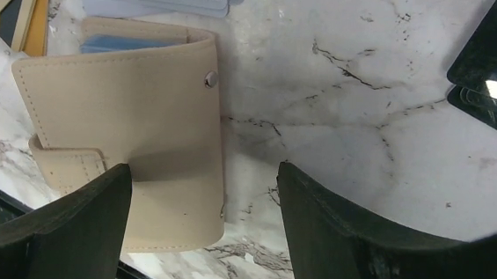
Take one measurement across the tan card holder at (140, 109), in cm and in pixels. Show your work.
Physical size ≈ 8.5 cm
Edges: (31, 139), (219, 130)
Size in pixels = √((219 − 31)² + (139 − 130)²) = 188 px
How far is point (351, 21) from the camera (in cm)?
11.4
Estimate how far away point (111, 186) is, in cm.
11.9
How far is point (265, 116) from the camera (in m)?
0.146
